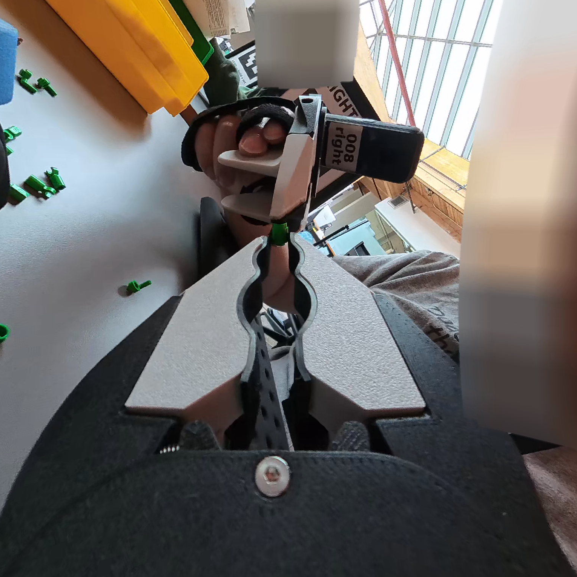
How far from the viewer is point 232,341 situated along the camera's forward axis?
0.081 metres

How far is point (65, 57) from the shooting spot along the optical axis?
0.907 feet

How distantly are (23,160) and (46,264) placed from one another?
7.4 cm

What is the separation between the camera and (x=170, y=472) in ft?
0.174

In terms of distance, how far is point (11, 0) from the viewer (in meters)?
0.241

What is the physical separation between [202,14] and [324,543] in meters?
0.843

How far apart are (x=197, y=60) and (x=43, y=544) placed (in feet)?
1.541

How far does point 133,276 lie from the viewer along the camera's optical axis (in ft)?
0.687

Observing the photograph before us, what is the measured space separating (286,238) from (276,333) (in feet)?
1.459

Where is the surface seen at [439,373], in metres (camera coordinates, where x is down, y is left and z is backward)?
(0.019, -0.035, -0.074)

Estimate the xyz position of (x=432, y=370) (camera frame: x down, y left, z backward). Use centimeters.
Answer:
(1.9, -3.4, -7.4)

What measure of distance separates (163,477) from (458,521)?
0.046 m

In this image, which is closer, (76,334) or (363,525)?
(363,525)

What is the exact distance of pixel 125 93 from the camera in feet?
1.229

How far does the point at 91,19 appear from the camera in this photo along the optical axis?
31.4 cm

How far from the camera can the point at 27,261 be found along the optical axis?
144 mm

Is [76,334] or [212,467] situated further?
[76,334]

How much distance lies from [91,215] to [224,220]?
20.4 cm

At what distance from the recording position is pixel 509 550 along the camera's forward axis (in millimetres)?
46

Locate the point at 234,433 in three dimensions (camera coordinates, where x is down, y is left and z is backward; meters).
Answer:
(0.086, 0.034, -0.193)
